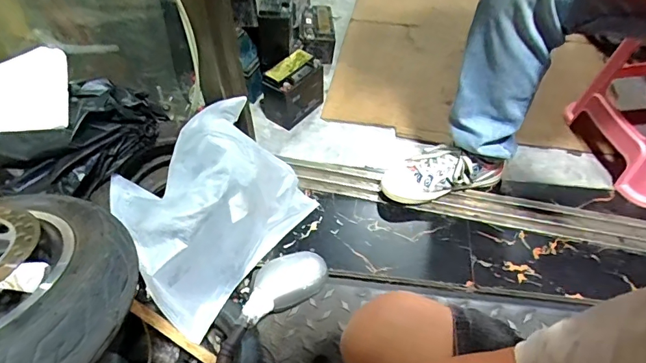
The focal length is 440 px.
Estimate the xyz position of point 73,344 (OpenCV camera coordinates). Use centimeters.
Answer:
(-16.0, 10.4, 28.1)

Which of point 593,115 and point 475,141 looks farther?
point 593,115

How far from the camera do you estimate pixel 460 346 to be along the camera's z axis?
421 millimetres

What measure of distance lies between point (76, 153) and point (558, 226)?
2.934 ft

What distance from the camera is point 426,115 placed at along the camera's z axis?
1.082 m

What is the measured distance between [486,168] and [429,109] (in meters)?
0.239

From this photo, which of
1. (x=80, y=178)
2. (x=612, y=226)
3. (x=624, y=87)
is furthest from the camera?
(x=624, y=87)

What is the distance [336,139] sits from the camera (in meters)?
1.046

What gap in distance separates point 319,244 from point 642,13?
670 millimetres

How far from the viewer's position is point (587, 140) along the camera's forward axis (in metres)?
1.023

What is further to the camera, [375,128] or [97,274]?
[375,128]

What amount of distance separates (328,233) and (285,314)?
179 millimetres

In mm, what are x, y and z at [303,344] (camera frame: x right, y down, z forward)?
(-34, 283, 767)

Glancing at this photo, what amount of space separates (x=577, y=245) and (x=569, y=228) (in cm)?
3.7

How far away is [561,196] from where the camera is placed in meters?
0.958

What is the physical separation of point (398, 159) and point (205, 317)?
20.16 inches

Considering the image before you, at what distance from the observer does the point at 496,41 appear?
71.0 centimetres

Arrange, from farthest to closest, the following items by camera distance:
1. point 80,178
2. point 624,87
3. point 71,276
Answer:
point 624,87 > point 80,178 > point 71,276

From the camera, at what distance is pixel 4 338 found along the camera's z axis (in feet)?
0.859

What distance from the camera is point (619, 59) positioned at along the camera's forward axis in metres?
0.991

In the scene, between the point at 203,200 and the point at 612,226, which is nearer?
the point at 203,200

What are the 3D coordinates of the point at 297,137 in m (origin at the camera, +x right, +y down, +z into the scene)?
(-0.060, -0.103, 1.051)

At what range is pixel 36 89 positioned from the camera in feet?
2.524
